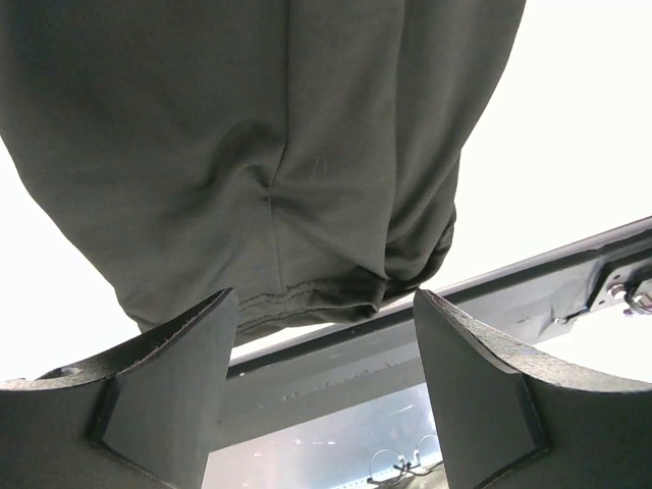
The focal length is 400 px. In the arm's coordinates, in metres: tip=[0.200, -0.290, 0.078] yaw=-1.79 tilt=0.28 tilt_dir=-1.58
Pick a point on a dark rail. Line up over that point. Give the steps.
Dark rail: at (530, 280)
Where the gripper would land: (286, 203)
Gap right in the picture ≈ 0.188 m
Gap up in the picture ≈ -0.128 m
Picture right, in the arm's axes = (cos(yaw), sin(yaw)) = (cos(-1.79), sin(-1.79)) = (-0.217, -0.976)
Picture up, in the arm's axes = (-sin(yaw), cos(yaw)) = (0.976, -0.217)
Move = gap right × picture right + gap up × picture up = 0.188 × (-0.217, -0.976) + (-0.128) × (0.976, -0.217) = (-0.166, -0.156) m
New position = tip + move = (0.200, -0.290) + (-0.166, -0.156) = (0.034, -0.446) m
Distance to move = √((-0.166)² + (-0.156)²) = 0.228 m
Already lined up (within 0.02 m)? 0.228 ≥ 0.02, so no
